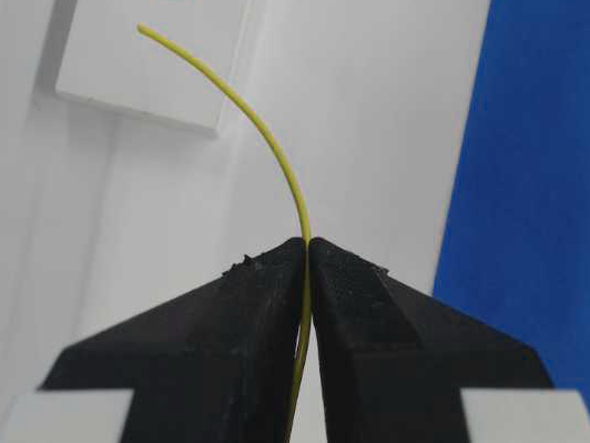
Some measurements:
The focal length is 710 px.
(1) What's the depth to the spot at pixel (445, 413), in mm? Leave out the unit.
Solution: 68
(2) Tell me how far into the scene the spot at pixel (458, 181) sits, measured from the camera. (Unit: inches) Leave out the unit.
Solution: 10.6
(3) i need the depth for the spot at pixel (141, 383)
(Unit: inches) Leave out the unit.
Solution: 2.8
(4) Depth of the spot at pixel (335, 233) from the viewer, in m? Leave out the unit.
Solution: 0.258
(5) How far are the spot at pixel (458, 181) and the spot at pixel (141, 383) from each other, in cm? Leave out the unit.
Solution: 21.7
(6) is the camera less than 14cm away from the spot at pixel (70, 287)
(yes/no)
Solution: No
